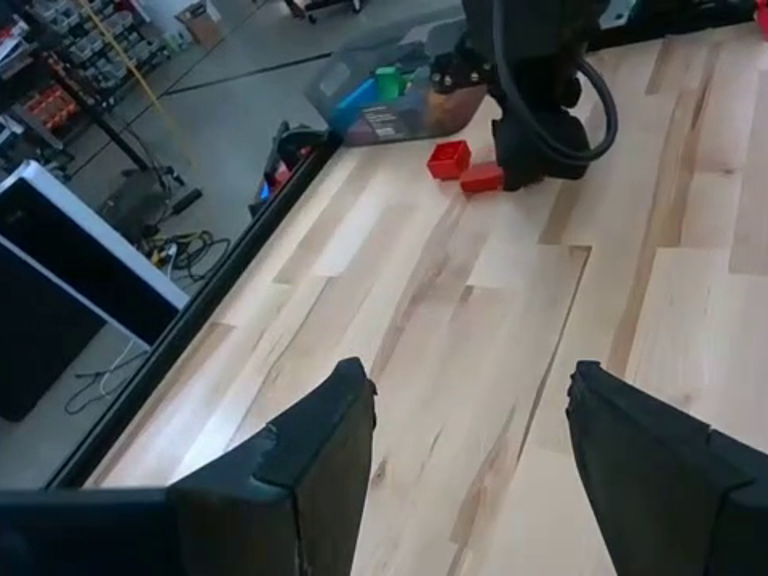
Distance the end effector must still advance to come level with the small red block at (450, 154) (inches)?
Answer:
16.2 inches
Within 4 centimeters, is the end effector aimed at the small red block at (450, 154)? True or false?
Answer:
true
